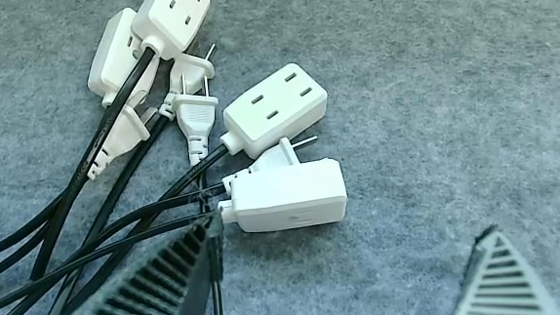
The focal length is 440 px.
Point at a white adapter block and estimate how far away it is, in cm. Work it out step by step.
Pixel: (304, 194)
Edge pixels: (220, 209), (345, 188)
Size in pixels = sqrt((345 - 220)**2 + (209 - 188)**2) = 127 px
True size ~ 6.0 cm
Distance from the camera = focal length * true size / size in pixels = 440 * 6.0 / 127 = 20.8 cm
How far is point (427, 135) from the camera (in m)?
0.256
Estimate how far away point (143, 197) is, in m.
0.248
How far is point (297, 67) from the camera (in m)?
0.243
